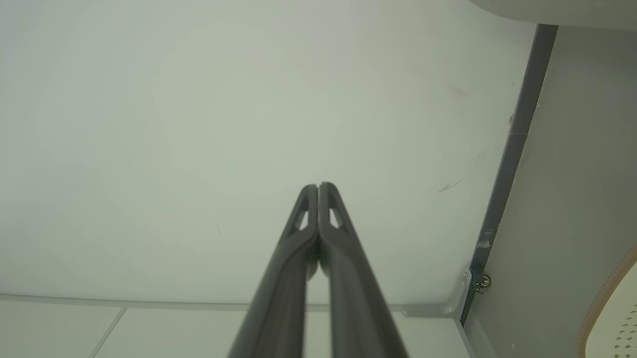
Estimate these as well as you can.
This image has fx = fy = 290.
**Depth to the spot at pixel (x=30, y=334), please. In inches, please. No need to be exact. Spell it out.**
thirty-seven inches

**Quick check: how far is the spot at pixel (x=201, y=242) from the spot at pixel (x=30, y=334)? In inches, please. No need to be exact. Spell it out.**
thirty inches

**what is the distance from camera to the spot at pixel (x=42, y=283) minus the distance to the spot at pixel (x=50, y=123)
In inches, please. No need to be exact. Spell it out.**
nine inches

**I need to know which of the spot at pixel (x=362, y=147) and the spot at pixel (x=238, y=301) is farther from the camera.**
the spot at pixel (x=238, y=301)

